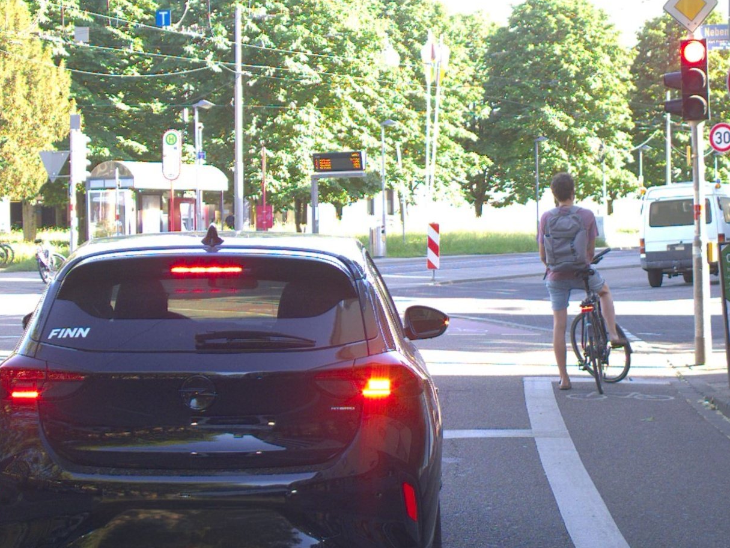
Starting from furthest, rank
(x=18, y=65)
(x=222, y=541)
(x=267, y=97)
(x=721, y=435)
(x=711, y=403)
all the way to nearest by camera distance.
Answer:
(x=267, y=97) → (x=18, y=65) → (x=711, y=403) → (x=721, y=435) → (x=222, y=541)

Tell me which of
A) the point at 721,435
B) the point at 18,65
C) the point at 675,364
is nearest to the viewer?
the point at 721,435

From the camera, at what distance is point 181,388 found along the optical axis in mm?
6879

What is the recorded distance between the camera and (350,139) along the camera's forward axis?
256ft

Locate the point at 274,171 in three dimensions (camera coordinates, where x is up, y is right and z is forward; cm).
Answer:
(375, -333, 7553)

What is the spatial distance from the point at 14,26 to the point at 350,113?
1936 centimetres

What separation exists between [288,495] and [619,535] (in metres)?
3.43

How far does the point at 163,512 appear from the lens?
690cm

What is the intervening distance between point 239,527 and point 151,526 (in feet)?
0.97

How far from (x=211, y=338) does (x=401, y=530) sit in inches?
36.1

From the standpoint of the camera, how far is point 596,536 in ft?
32.5

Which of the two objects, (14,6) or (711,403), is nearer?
(711,403)

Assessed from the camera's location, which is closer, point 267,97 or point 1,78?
point 1,78

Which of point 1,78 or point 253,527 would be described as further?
point 1,78

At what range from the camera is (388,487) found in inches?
277

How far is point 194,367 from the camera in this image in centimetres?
694

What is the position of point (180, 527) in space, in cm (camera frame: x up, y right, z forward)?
(-84, -62, 691)

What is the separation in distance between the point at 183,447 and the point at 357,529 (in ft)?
2.15

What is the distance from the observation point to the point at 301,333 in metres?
7.08

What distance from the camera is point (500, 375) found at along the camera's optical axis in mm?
19651

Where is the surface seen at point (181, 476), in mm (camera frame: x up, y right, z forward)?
(-673, -614, 6902)

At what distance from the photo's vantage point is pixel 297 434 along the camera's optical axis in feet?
22.9

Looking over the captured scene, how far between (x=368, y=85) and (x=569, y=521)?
67.6 m
